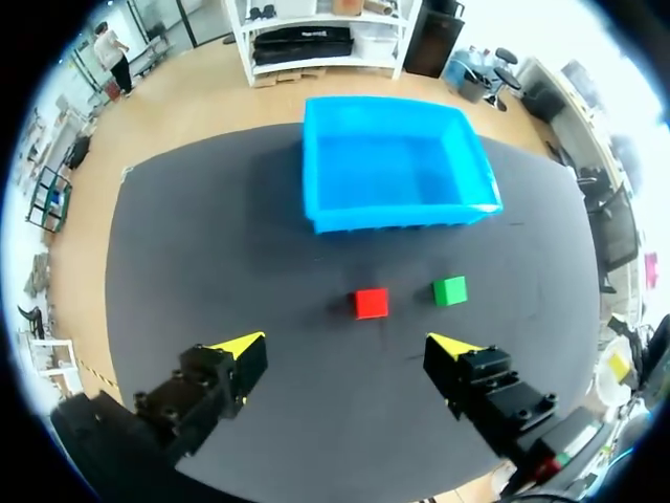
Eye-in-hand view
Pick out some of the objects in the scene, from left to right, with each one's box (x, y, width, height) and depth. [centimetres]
- cardboard box: [253, 73, 24, 15]; 115.7 cm
- cardboard box: [276, 69, 26, 13]; 116.4 cm
- blue plastic bin: [304, 96, 198, 137]; 28.3 cm
- red cube: [355, 288, 33, 32]; 22.4 cm
- green cube: [433, 276, 35, 30]; 23.1 cm

